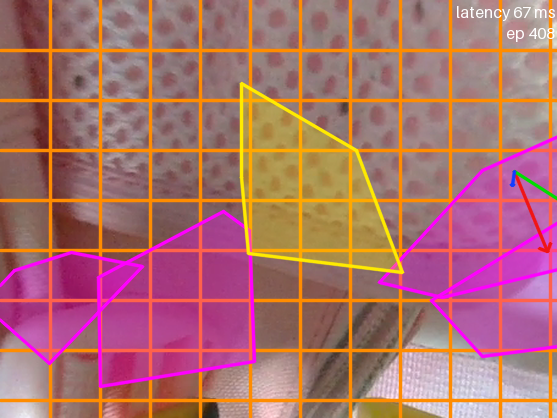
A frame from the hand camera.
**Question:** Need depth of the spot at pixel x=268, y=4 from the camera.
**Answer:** roughly 7.6cm

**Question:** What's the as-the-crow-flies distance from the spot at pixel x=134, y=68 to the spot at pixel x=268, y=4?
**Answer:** roughly 2.5cm

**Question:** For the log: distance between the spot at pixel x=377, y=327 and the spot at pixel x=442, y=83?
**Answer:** roughly 5.4cm

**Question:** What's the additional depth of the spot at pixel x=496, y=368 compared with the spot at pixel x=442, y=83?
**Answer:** roughly 5.0cm

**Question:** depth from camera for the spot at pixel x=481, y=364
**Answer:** roughly 12.4cm

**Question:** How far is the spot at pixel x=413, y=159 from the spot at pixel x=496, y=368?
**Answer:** roughly 7.6cm

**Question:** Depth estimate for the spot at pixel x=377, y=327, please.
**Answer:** roughly 10.3cm

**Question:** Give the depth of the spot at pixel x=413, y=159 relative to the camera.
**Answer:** roughly 7.8cm

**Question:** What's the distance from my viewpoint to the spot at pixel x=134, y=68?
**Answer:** roughly 8.4cm

